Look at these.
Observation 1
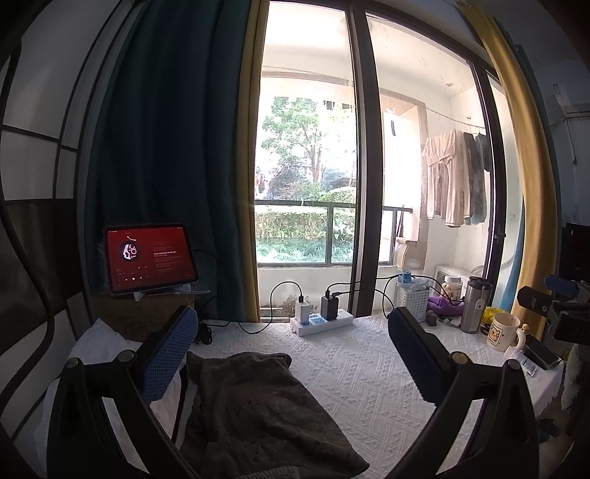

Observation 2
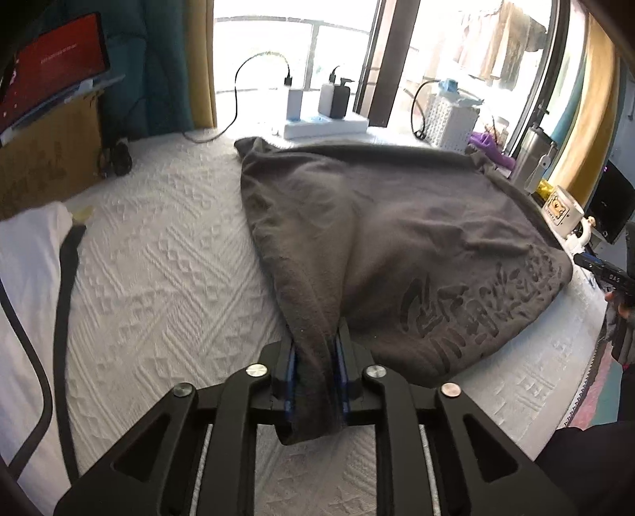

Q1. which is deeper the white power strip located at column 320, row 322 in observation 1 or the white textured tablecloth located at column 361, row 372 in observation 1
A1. the white power strip

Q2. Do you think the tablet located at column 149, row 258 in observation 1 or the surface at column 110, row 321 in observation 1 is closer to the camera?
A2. the surface at column 110, row 321 in observation 1

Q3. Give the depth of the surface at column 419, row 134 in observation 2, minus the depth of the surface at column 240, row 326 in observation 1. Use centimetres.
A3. -16.1cm

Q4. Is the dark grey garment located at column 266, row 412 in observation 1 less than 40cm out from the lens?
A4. yes

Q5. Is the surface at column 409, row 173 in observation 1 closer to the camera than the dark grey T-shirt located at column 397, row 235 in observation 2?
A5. no

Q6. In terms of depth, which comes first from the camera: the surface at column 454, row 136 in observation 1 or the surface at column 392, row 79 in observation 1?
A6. the surface at column 454, row 136 in observation 1

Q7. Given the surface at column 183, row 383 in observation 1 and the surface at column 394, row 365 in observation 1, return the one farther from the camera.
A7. the surface at column 394, row 365 in observation 1

